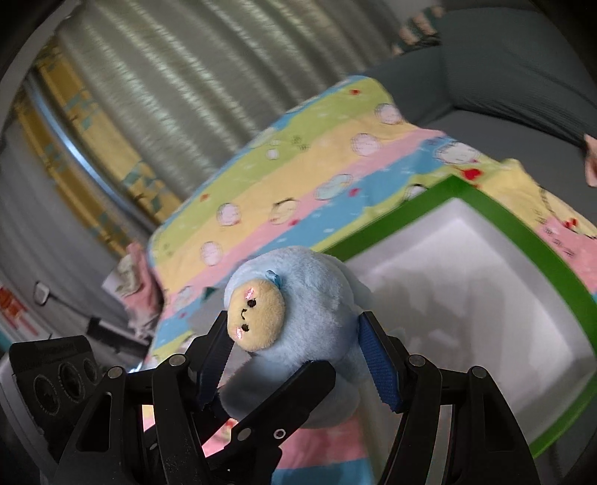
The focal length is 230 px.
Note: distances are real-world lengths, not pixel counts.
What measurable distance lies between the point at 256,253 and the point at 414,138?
507 millimetres

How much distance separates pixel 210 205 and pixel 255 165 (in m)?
0.192

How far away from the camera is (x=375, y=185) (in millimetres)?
437

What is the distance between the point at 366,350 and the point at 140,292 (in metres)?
0.919

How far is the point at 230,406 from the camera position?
9.9cm

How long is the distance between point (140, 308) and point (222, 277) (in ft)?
1.467

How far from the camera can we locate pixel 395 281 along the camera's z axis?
0.860ft

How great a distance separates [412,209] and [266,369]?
232 mm

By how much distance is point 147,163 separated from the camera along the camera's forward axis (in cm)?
91.4

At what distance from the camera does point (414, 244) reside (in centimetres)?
27.0

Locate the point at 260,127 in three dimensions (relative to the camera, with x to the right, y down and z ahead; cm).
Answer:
(-16.8, -59.1, 93.4)

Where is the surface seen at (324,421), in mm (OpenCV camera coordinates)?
(15, 89, 99)

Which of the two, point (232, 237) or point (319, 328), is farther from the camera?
point (232, 237)

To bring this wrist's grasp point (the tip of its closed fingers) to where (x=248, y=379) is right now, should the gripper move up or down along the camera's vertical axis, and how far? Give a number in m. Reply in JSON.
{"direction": "down", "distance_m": 0.027}

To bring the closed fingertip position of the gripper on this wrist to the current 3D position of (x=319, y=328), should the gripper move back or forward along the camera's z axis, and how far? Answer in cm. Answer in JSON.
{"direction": "back", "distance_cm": 2.9}

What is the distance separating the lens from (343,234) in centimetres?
40.5

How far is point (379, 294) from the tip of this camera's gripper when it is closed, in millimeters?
169

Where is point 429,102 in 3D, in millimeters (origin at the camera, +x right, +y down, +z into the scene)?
(421, -486, 518)

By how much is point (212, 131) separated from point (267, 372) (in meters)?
1.067

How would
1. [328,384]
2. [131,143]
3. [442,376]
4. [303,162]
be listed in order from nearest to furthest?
1. [442,376]
2. [328,384]
3. [303,162]
4. [131,143]

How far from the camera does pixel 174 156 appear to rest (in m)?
0.907

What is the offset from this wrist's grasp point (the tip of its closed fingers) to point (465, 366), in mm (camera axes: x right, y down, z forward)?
(153, 65, 21)

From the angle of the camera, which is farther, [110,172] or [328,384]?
[110,172]

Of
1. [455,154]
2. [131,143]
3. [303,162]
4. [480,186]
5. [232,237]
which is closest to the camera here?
[480,186]

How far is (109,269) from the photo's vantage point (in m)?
1.138

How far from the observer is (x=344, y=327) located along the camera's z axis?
0.345 feet
